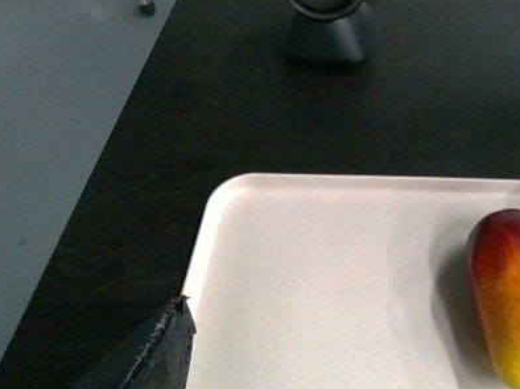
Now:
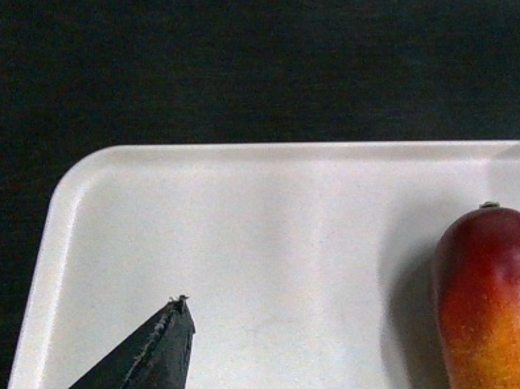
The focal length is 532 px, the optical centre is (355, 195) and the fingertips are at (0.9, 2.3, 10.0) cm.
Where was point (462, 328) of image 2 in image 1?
[488, 270]
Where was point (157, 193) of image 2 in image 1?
[276, 204]
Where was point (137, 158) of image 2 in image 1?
[264, 181]
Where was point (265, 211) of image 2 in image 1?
[350, 218]
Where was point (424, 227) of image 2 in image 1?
[461, 234]
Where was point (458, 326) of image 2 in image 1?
[485, 269]
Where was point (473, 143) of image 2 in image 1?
[495, 180]
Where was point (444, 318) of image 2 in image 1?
[475, 266]
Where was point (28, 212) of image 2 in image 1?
[186, 214]
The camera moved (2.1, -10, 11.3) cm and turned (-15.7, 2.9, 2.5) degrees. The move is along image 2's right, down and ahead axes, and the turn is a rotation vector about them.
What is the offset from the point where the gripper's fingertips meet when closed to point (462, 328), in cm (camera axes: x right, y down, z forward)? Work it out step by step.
Match in image 1: (488, 270)
Lens distortion: small
Without the rotation = (488, 270) rotated by (15.7, -2.9, -2.5) degrees = (460, 118)
Shift in y = 118 − 328 = -210 px
Pixels from centre = 118 − 195 = -77 px
Depth = (focal length × move down − pixels from centre × move ahead) / shift = (532 × (-10) − (-77) × 11.3) / (-210) = (-5320 − (-870.1)) / (-210) = -4449.9 / (-210) = 21.2 cm
Right of the camera = (x − centre x) × depth / focal length = (462 − 355) × 21.2 / 532 = 4.3 cm
Down from the camera = (y − centre y) × depth / focal length = (328 − 195) × 21.2 / 532 = 5.3 cm
Offset = (right, down, depth) − fingertips = (4.3, 5.3, 21.2) − (0.9, 2.3, 10.0) = (3.4, 3.0, 11.2) cm
Between the fingers? no
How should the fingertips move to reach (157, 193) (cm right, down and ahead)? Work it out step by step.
Match in image 1: (276, 204)
Lens distortion: small
Without the rotation = (276, 204) rotated by (15.7, -2.9, -2.5) degrees = (242, 59)
Shift in y = 59 − 193 = -134 px
Pixels from centre = 59 − 195 = -136 px
Depth = (focal length × move down − pixels from centre × move ahead) / shift = (532 × (-10) − (-136) × 11.3) / (-134) = (-5320 − (-1536.8)) / (-134) = -3783.2 / (-134) = 28.2 cm
Right of the camera = (x − centre x) × depth / focal length = (157 − 355) × 28.2 / 532 = -10.5 cm
Down from the camera = (y − centre y) × depth / focal length = (193 − 195) × 28.2 / 532 = -0.1 cm
Offset = (right, down, depth) − fingertips = (-10.5, -0.1, 28.2) − (0.9, 2.3, 10.0) = (-11.4, -2.4, 18.2) cm
Between the fingers? no
